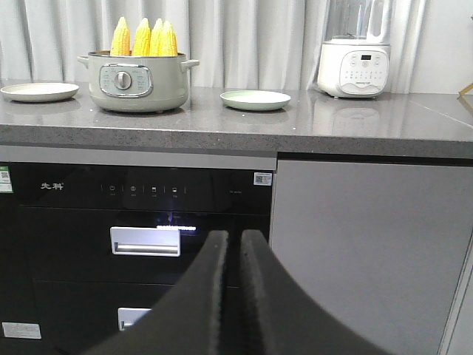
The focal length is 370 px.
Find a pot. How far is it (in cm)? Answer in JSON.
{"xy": [126, 84], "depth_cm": 82.3}
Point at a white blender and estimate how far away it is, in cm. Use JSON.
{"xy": [353, 66], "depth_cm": 112.1}
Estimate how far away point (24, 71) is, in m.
1.38
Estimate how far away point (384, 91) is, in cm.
135.0
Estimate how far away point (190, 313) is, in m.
0.07
